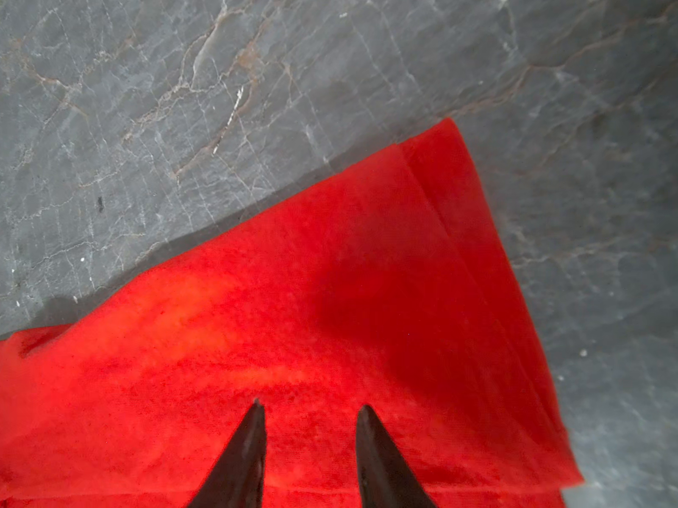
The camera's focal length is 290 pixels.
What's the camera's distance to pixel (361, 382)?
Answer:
11.8 cm
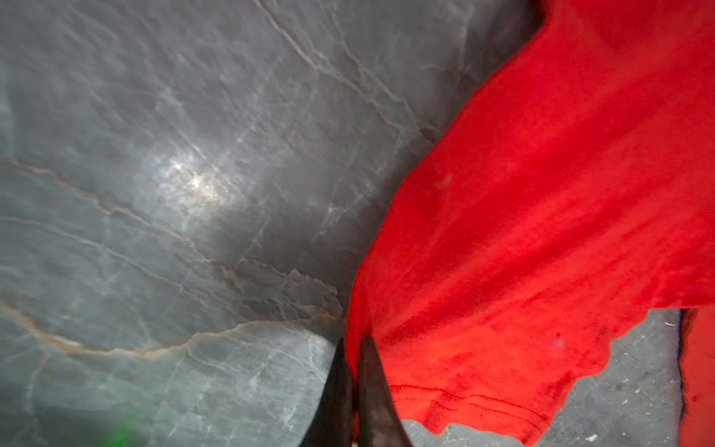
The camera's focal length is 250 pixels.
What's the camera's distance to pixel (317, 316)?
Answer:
9.2 cm
